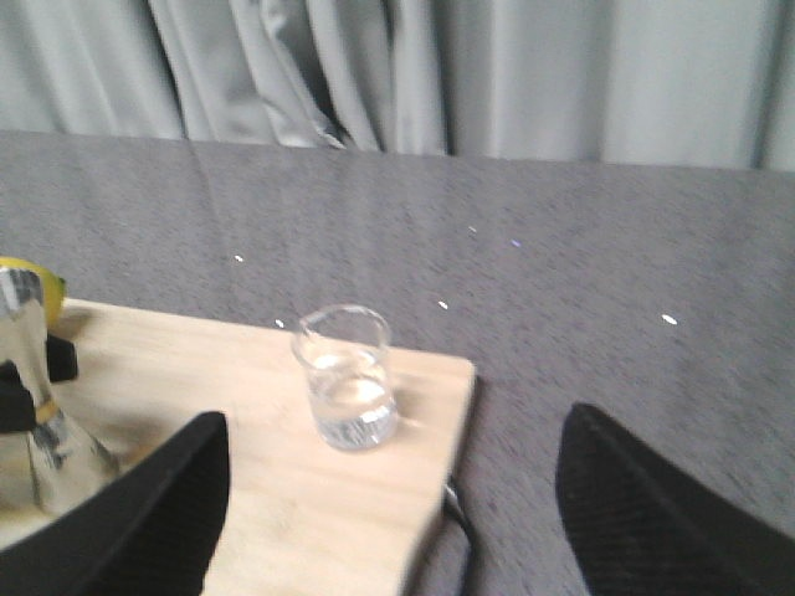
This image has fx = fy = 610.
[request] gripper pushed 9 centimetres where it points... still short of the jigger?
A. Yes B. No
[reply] A. Yes
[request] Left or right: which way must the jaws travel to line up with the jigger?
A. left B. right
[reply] A. left
